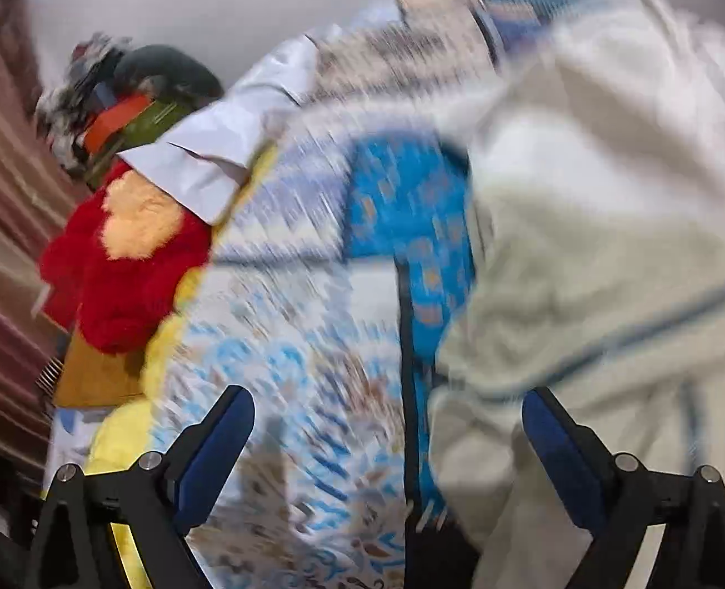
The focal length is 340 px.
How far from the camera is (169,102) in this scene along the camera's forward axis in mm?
1097

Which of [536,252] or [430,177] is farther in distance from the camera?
[430,177]

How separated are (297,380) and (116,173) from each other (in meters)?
0.399

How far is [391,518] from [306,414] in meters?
0.058

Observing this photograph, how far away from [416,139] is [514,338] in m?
0.174

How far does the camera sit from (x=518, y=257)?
0.500ft

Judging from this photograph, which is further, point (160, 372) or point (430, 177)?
point (430, 177)

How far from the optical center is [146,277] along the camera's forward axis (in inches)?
11.38

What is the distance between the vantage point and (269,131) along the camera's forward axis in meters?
0.374

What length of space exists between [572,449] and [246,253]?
20.1 cm

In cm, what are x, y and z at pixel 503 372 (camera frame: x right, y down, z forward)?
(6.1, 3.4, 13.7)

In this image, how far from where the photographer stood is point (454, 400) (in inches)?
5.55

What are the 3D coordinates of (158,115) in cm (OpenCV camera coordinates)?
(-82.7, -70.4, 103.8)

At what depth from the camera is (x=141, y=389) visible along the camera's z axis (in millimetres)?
306

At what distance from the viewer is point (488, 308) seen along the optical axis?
14.9cm

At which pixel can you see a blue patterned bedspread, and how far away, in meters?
(298, 338), 0.166 meters

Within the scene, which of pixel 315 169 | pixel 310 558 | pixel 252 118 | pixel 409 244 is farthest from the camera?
pixel 252 118

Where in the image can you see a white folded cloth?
(225, 138)

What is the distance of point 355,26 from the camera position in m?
0.427

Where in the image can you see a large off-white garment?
(636,226)
